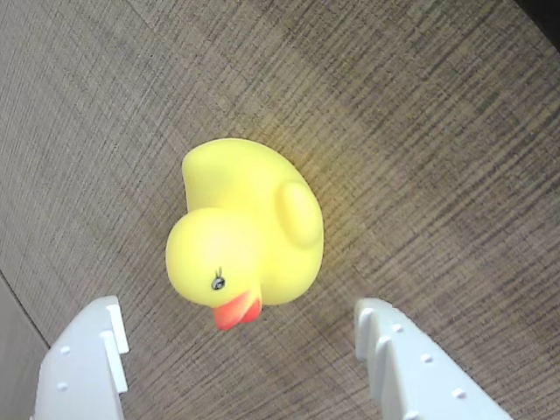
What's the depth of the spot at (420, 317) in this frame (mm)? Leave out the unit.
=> 96
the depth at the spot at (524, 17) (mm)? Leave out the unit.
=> 65
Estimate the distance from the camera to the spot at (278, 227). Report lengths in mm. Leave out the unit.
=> 89
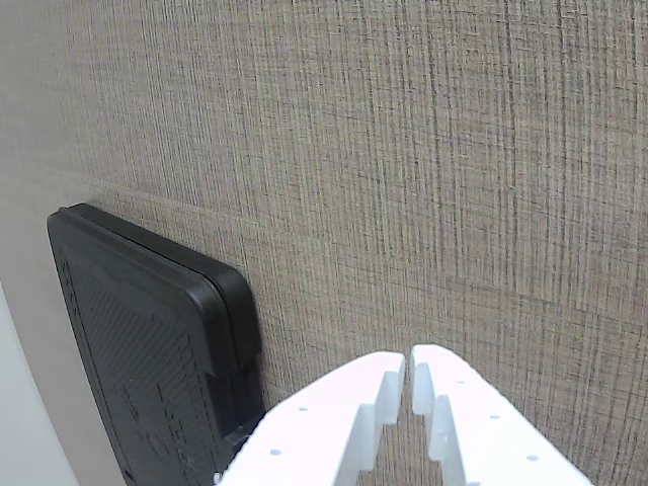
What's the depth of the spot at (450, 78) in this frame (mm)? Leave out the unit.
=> 107
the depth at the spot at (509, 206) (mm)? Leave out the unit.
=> 110
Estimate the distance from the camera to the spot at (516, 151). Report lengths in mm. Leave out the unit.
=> 104
